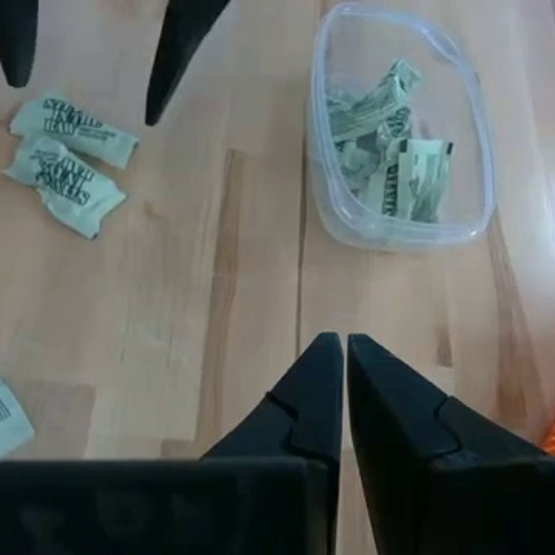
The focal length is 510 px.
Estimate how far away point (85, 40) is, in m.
0.275
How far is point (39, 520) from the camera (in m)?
0.036
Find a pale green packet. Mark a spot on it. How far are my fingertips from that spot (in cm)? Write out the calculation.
Where the fingertips would meet: pixel (355, 359), depth ≈ 10.9 cm
Pale green packet: pixel (48, 116), depth ≈ 24.3 cm
Ahead = object depth − fingertip depth = 24.3 − 10.9 = 13.4 cm
Right of the fingertips ≈ -13.6 cm
Down from the fingertips ≈ -9.5 cm
Total distance = √(ahead² + right² + down²) = √(13.4² + (-13.6)² + (-9.5)²) = 21.3 cm
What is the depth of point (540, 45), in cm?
40.1
